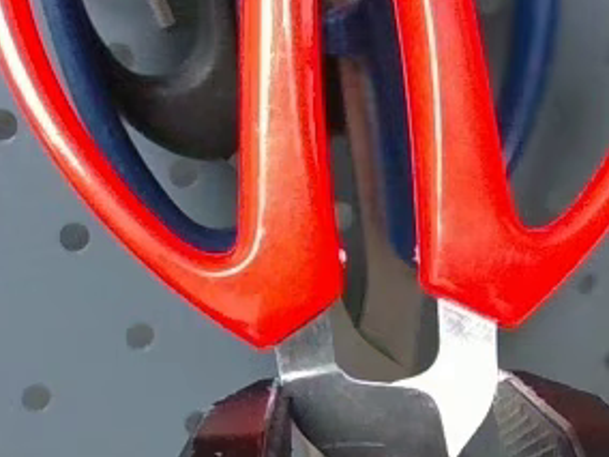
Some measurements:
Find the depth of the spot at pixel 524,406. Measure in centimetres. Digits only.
9.2
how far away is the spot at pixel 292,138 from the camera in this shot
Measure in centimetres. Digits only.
8.5
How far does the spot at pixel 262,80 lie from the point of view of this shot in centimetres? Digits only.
8.5
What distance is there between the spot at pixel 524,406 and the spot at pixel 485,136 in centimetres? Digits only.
3.0
